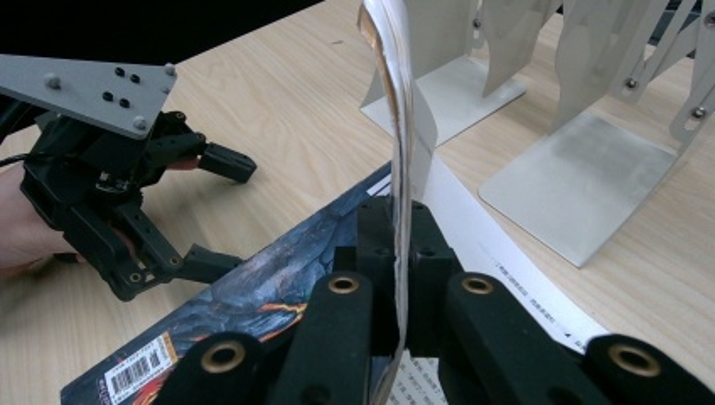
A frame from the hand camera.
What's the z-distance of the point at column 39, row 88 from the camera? 15.4 centimeters
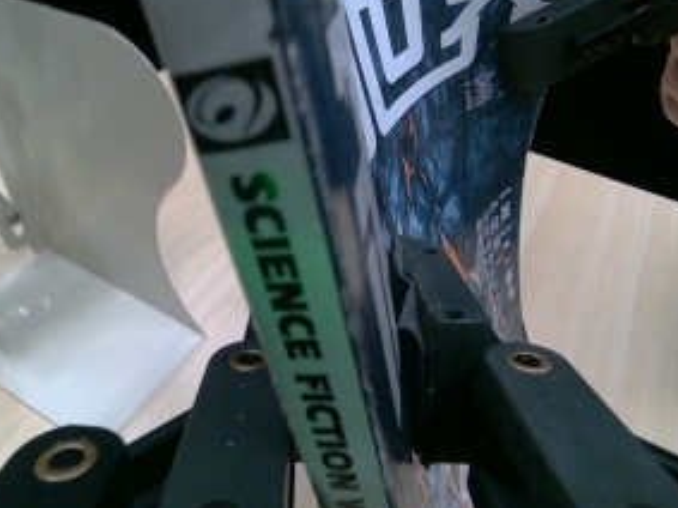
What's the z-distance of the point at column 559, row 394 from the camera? 6.6 centimeters
